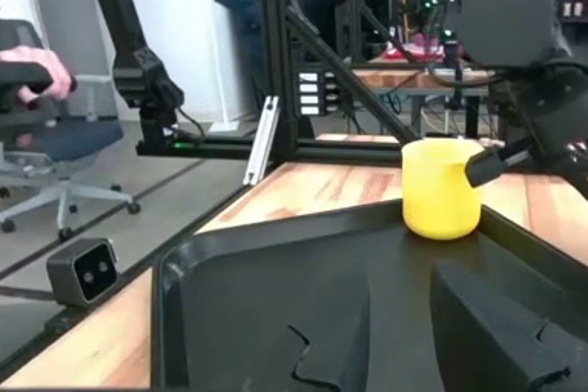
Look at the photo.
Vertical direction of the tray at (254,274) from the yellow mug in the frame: down
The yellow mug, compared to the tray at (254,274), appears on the right side in the image.
